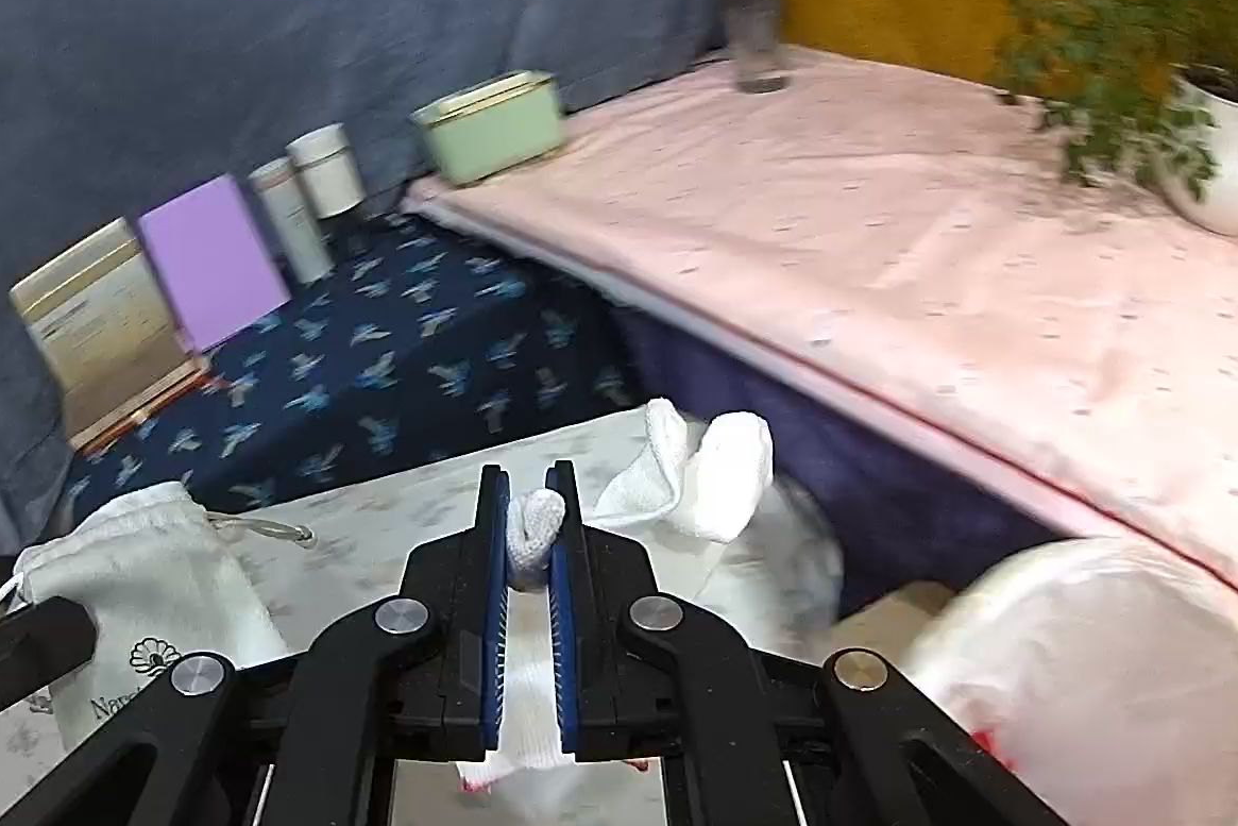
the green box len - 20 cm
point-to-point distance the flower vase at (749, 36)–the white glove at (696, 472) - 101 cm
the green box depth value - 88 cm
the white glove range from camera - 15 cm
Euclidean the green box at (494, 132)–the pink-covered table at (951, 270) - 62 cm
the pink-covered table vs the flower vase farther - The flower vase
